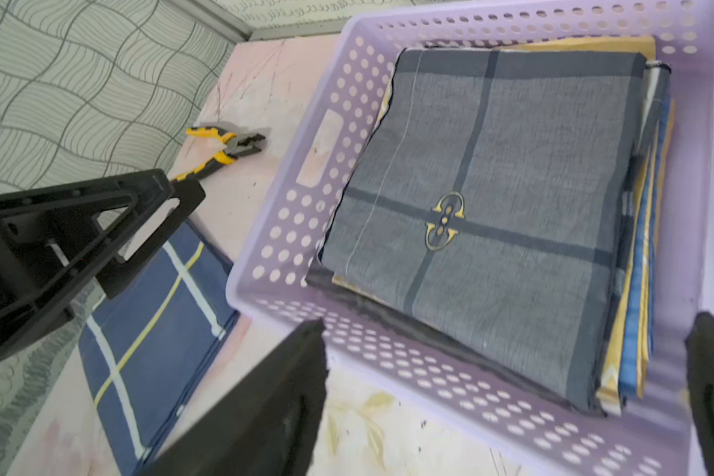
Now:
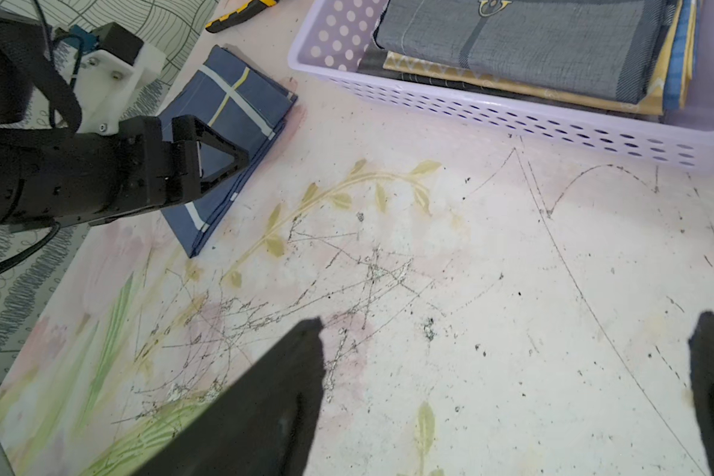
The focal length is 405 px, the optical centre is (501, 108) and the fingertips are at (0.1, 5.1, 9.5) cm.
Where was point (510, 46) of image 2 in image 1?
[456, 302]
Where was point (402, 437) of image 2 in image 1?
out of view
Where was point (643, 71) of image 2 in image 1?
[593, 367]
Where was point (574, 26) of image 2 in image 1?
[522, 281]
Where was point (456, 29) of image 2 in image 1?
[401, 263]
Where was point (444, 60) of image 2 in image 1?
[389, 303]
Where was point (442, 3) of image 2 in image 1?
[388, 222]
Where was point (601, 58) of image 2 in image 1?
[549, 341]
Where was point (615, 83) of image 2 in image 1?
[564, 382]
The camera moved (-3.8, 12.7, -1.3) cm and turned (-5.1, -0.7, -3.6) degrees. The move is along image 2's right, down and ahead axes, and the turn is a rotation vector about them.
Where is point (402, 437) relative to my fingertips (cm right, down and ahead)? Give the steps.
In image 1: out of view, so can't triangulate
Depth by eye ≈ 26.4 cm
Right of the camera ≈ -6.4 cm
Down from the camera ≈ 20.0 cm
Offset = (right, down, depth) - fingertips = (-6.4, 20.0, 26.4) - (0.1, 5.1, 9.5) = (-6.5, 14.9, 16.9) cm
Between the fingers? no
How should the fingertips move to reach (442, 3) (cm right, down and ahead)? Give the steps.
In image 1: (388, 222)
Lens distortion: small, but non-square pixels can throw off triangulation
Depth by eye ≈ 32.1 cm
Right of the camera ≈ -4.7 cm
Down from the camera ≈ -7.8 cm
Offset = (right, down, depth) - fingertips = (-4.7, -7.8, 32.1) - (0.1, 5.1, 9.5) = (-4.8, -12.9, 22.6) cm
Between the fingers? no
